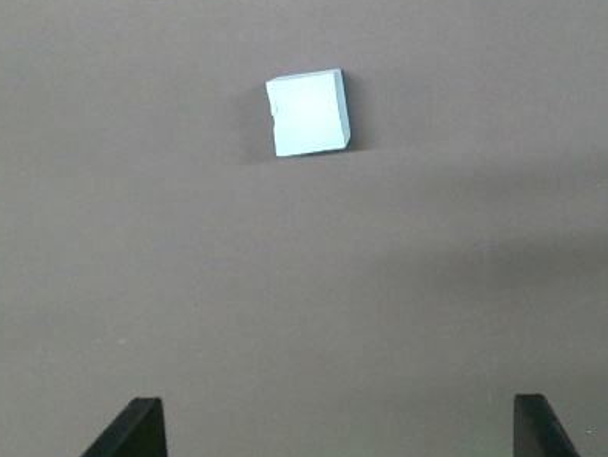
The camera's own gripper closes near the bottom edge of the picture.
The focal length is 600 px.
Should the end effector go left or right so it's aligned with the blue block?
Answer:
Relative to the end effector, the blue block falls on the left.
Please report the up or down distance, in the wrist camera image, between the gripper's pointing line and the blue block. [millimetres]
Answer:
On the wrist cam picture, the blue block is away from where the fingers aim, vertically, by 113 mm up.
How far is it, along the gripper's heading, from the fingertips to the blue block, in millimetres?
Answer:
The along-axis distance from the fingertips to the blue block works out to 343 mm.
